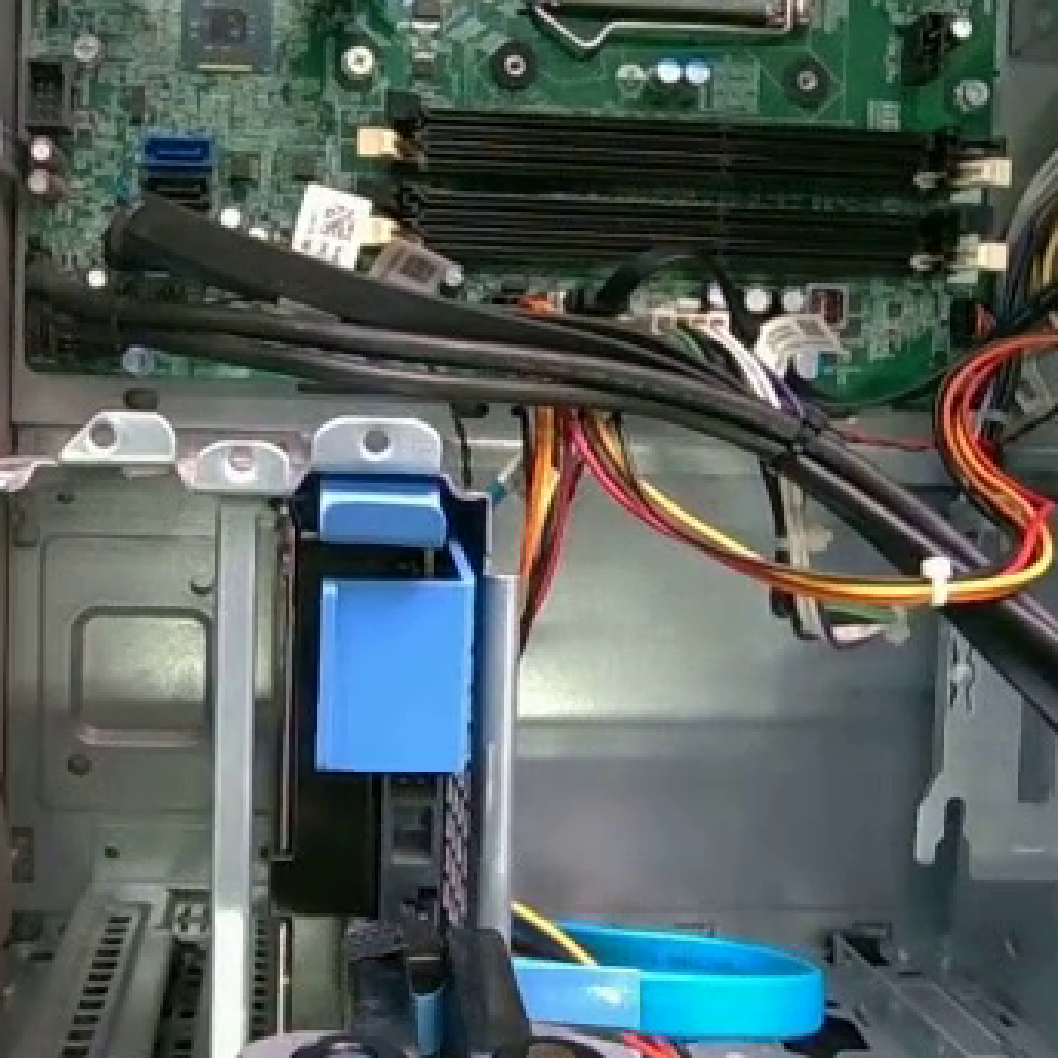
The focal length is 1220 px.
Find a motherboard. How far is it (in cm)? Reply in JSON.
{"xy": [465, 16], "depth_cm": 30.1}
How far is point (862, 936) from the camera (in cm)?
33.2
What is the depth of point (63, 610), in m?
0.315
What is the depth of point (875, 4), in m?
0.308
